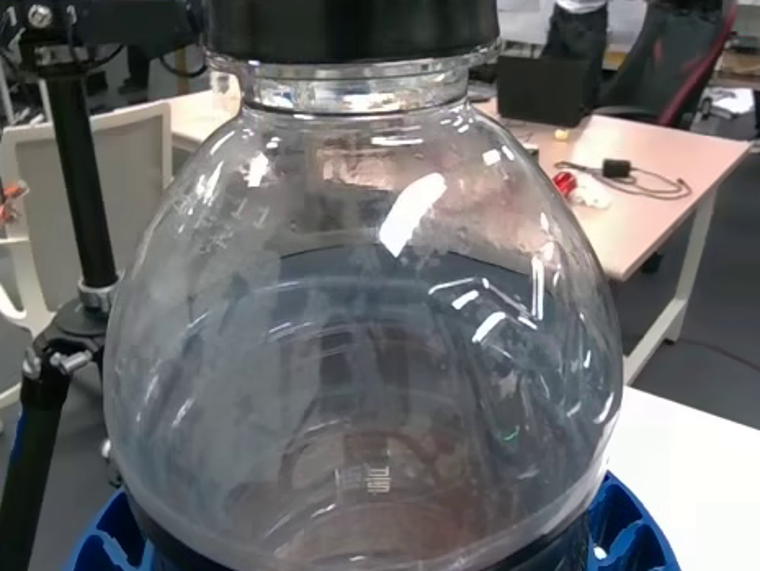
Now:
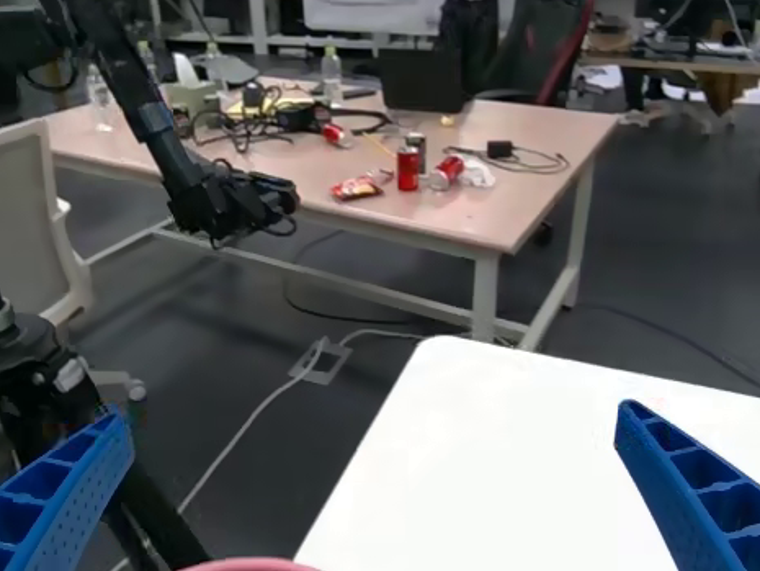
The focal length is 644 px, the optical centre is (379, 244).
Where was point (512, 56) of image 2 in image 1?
[636, 72]
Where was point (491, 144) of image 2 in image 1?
[607, 163]
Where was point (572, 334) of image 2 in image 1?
[671, 370]
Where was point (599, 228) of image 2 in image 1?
[712, 261]
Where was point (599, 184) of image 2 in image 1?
[717, 214]
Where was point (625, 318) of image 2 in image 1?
[734, 361]
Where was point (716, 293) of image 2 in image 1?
out of view
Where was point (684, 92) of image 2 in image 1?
out of view
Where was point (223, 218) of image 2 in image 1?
moved
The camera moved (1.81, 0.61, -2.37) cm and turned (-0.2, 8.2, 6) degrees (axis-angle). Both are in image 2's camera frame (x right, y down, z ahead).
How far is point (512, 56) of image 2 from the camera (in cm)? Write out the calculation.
Match in image 1: (636, 72)
Lens distortion: small
With the camera's turn undone = (636, 72) rotated by (0.2, -8.2, -6) degrees = (516, 57)
Disparity in x = 516 − 512 = 4 px, too small to triangulate
Depth by eye ≈ 295.1 cm
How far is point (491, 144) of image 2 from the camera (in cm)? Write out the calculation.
Match in image 1: (607, 163)
Lens distortion: small
With the camera's turn undone = (607, 163) rotated by (0.2, -8.2, -6) degrees = (499, 146)
Disparity in x = 499 − 491 = 8 px, too small to triangulate
Depth by eye ≈ 177.6 cm
